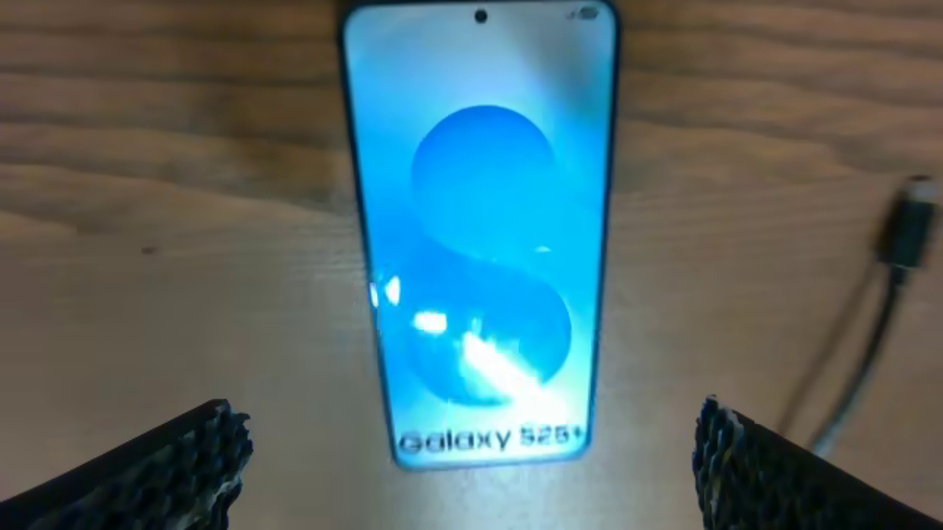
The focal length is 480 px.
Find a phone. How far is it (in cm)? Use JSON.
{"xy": [479, 80], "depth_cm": 13.0}
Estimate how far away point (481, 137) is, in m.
0.136
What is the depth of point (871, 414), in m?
0.201
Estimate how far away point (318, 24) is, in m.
0.129
